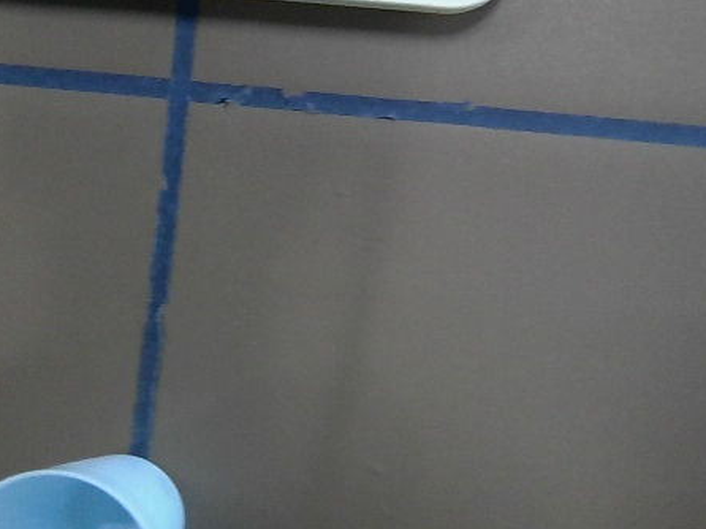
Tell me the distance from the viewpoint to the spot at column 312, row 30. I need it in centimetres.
approximately 34 centimetres
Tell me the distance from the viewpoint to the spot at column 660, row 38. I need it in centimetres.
approximately 35 centimetres
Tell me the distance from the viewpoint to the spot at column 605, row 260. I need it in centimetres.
approximately 34 centimetres
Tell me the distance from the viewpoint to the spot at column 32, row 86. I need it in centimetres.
approximately 34 centimetres
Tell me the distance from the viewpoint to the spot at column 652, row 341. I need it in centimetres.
approximately 34 centimetres
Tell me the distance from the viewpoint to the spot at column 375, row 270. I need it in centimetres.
approximately 34 centimetres
